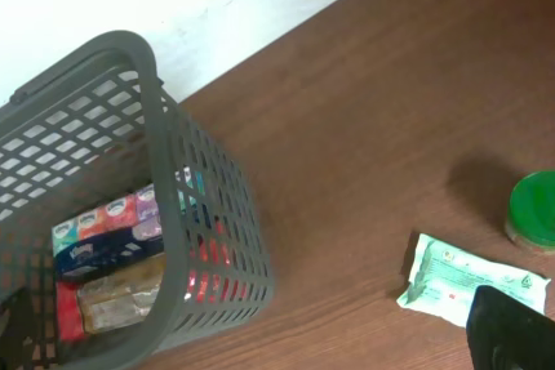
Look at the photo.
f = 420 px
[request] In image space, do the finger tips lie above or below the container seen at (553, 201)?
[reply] Below.
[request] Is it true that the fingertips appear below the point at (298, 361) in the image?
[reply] No.
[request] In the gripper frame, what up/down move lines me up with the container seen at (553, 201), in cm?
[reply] Down 11.9 cm.
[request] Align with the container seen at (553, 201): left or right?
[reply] Right.
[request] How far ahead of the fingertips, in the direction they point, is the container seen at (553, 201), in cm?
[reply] About 24.6 cm.
